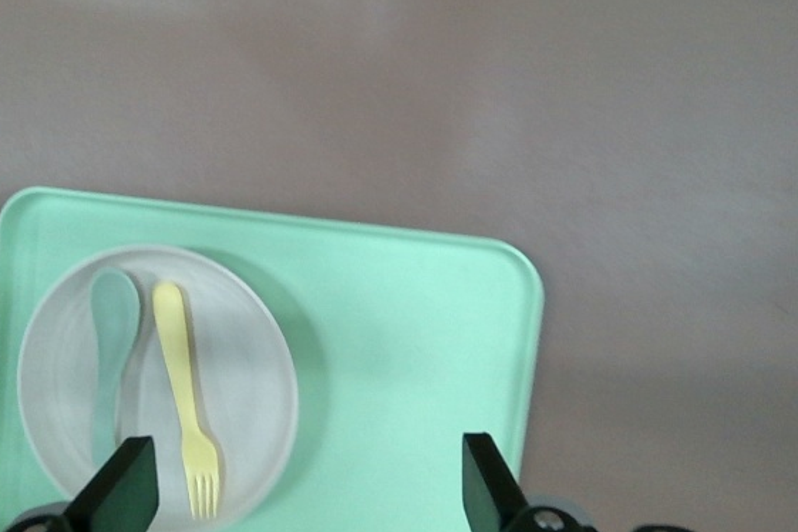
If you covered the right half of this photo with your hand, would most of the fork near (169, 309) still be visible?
yes

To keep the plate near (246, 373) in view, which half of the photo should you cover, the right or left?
right

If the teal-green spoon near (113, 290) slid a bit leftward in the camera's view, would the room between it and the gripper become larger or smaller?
larger

